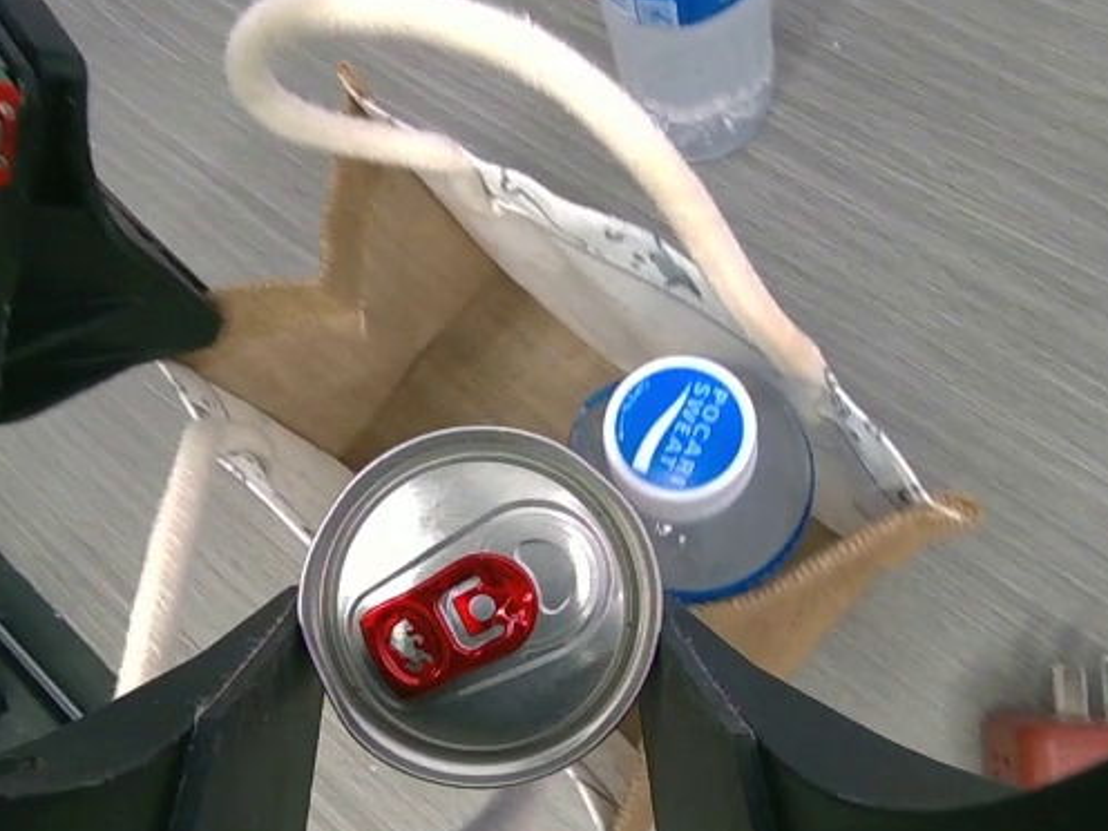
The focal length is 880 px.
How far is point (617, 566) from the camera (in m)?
0.122
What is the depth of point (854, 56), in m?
0.374
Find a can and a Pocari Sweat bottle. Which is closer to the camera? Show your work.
Can: at (481, 586), depth ≈ 12.2 cm
Pocari Sweat bottle: at (704, 445), depth ≈ 16.7 cm
Compare the depths: 12.2 < 16.7
Answer: can
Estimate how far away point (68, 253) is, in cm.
20.1
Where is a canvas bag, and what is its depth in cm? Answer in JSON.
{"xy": [476, 300], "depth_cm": 39.9}
